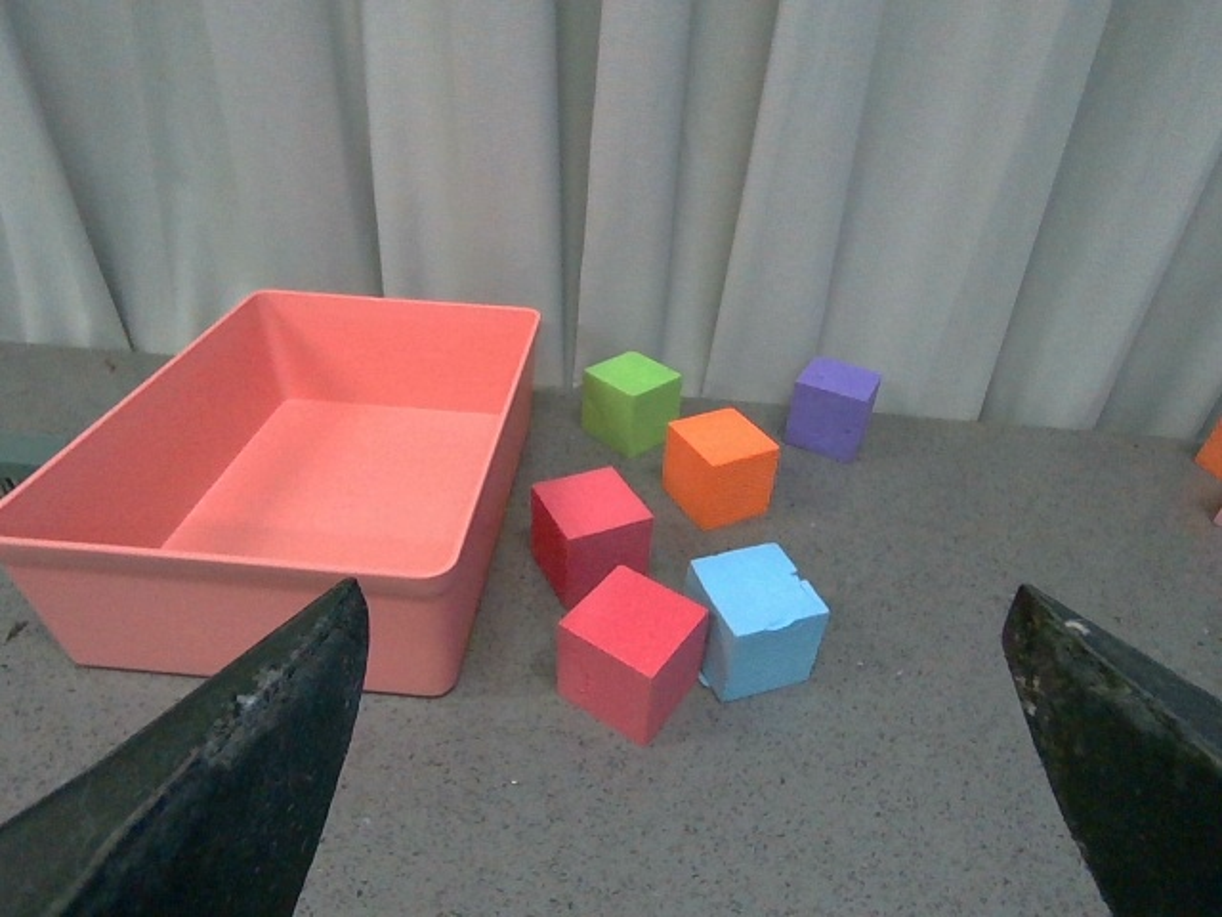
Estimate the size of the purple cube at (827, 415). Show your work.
Actual size ~ 7.9 cm
Edges: (816, 451), (845, 364)
Size in pixels = sqrt((845 - 816)**2 + (451 - 364)**2) = 92 px
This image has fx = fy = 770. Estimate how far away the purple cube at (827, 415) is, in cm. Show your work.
Distance = focal length * actual size / size in pixels = 770 * 7.9 / 92 = 66.1 cm
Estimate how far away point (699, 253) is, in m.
0.67
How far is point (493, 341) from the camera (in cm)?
64.0
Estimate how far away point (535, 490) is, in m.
0.49
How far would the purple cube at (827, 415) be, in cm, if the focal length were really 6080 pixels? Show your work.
Distance = focal length * actual size / size in pixels = 6080 * 7.9 / 92 = 522.1 cm
